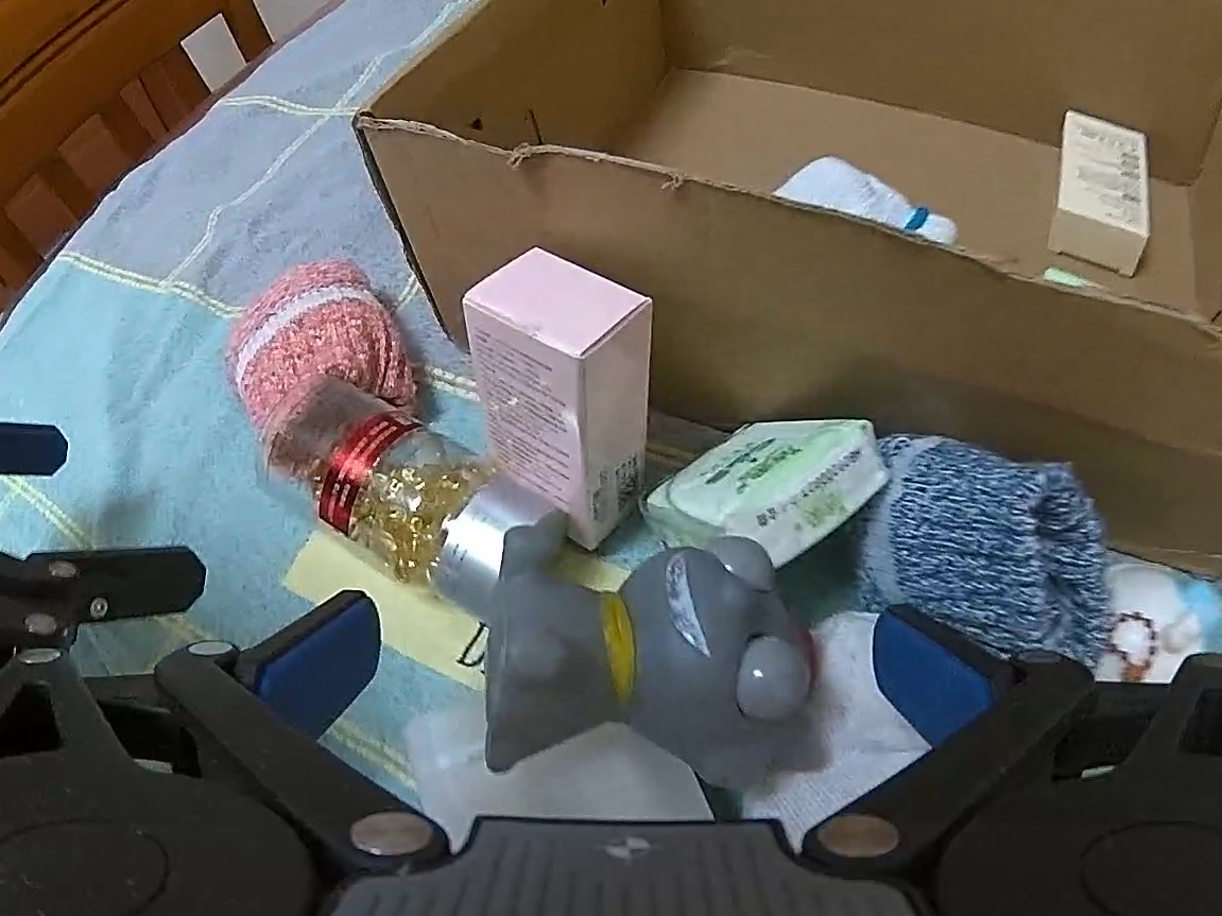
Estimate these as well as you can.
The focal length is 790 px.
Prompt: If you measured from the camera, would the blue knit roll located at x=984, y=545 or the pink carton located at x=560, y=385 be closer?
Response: It's the blue knit roll.

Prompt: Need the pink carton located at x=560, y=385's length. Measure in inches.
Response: About 3 inches.

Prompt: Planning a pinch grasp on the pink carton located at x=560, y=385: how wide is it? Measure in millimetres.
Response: Approximately 46 millimetres.

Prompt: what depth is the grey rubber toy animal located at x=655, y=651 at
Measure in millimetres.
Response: Roughly 145 millimetres from the viewpoint.

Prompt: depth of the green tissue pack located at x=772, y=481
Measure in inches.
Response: Roughly 7 inches from the viewpoint.

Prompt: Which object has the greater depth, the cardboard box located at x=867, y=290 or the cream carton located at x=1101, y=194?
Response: The cream carton is further away.

